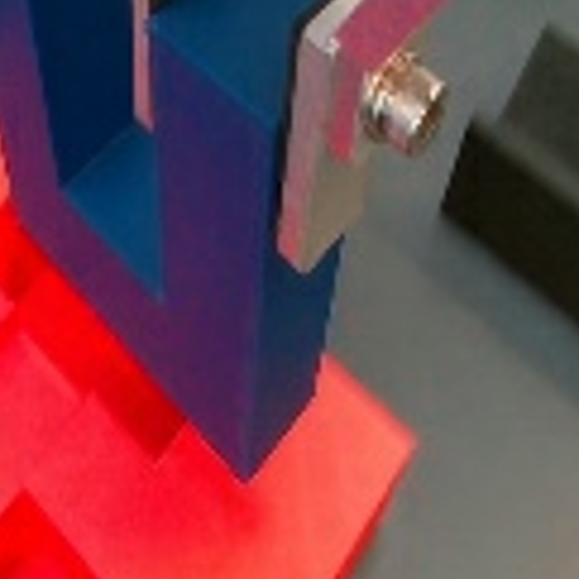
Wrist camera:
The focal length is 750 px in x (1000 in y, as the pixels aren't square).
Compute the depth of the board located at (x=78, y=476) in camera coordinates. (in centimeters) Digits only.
24.5

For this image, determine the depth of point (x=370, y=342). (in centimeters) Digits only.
34.4

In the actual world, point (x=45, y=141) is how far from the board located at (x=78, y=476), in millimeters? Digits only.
95

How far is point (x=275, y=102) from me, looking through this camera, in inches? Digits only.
5.0

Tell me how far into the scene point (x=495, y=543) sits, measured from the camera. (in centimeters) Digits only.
31.0

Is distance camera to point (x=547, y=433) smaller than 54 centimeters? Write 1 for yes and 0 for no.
1

